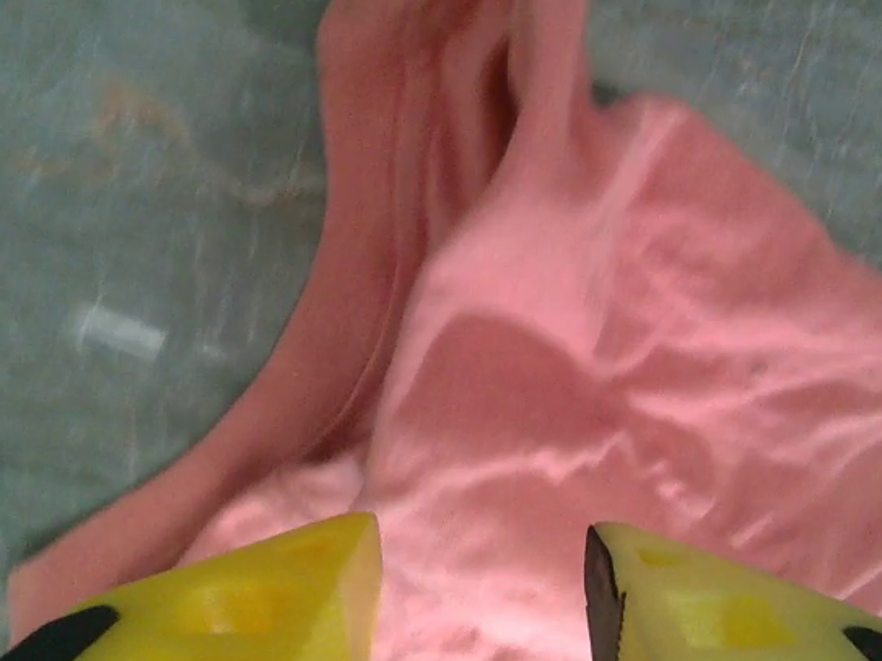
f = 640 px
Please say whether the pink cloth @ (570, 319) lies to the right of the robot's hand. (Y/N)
Y
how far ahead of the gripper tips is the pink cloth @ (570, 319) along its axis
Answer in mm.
Roughly 64 mm ahead of the tips.
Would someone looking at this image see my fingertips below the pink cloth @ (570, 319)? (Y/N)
Y.
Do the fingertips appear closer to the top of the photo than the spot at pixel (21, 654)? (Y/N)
Y.
